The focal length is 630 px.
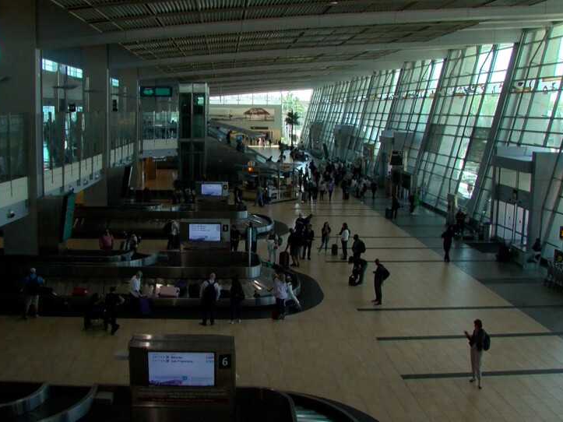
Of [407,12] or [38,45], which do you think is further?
[407,12]

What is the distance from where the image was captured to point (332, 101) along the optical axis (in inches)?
2764

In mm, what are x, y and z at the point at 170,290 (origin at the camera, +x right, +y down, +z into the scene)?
(-2446, 1736, 13884)

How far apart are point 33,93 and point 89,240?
7807 mm

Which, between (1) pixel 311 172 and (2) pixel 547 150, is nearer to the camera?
(2) pixel 547 150

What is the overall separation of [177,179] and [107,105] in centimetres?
1785

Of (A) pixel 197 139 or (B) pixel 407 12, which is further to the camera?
(A) pixel 197 139

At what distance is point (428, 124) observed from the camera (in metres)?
34.6

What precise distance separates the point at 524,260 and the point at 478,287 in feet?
10.3

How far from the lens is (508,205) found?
21.6m

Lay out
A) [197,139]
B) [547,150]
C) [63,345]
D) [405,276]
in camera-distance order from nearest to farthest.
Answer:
[63,345], [405,276], [547,150], [197,139]

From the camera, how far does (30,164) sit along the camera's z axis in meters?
14.7

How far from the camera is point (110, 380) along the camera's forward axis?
962 cm

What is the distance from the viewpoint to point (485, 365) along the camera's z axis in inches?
429

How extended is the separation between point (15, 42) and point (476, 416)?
41.7ft

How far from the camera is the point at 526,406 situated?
927 cm

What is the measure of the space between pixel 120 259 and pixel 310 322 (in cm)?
580

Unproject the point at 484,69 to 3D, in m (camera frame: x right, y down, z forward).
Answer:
(9.46, -6.58, 29.63)

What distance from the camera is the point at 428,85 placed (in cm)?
3740

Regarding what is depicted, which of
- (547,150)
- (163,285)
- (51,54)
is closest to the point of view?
(163,285)

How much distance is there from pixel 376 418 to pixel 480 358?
2225 millimetres

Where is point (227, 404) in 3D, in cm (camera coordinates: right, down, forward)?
(-58, 209, 685)

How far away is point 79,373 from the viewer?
9921 millimetres
